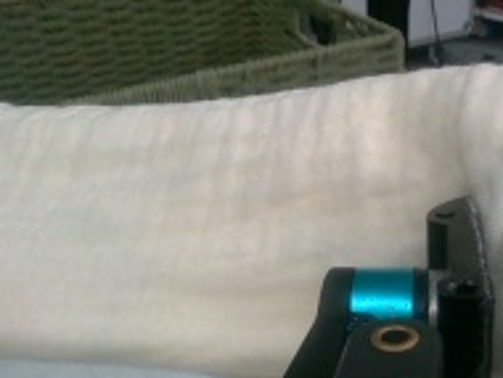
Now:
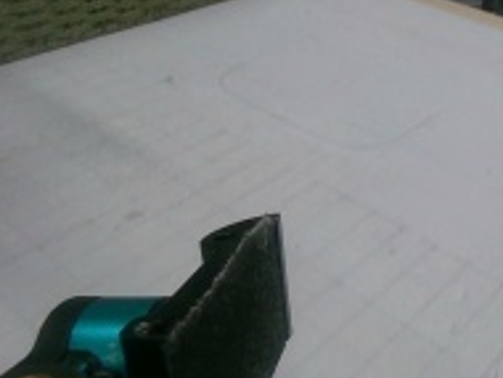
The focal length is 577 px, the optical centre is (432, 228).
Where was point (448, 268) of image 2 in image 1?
out of view
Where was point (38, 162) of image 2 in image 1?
out of view
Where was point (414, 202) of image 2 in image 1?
out of view
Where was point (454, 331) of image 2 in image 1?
out of view
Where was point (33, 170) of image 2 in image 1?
out of view
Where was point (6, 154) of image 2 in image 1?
out of view
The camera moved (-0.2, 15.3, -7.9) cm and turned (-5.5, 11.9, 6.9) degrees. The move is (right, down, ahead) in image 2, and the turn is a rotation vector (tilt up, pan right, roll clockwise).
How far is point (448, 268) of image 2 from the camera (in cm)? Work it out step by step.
Match in image 1: out of view, so can't triangulate
Estimated depth ≈ 26.8 cm
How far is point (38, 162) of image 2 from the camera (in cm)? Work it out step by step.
Match in image 1: out of view, so can't triangulate
Estimated depth ≈ 30.6 cm
